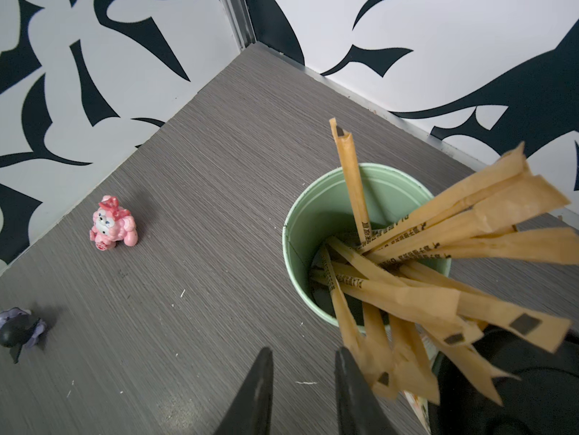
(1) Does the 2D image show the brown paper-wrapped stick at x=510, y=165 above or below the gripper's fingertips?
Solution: above
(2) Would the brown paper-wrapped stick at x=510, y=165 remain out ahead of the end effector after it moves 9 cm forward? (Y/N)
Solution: N
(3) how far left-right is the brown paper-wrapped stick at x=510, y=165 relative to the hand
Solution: right by 8.5 cm
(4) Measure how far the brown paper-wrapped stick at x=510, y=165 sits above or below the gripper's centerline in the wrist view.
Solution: up by 6.1 cm
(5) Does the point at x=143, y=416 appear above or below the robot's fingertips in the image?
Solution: below
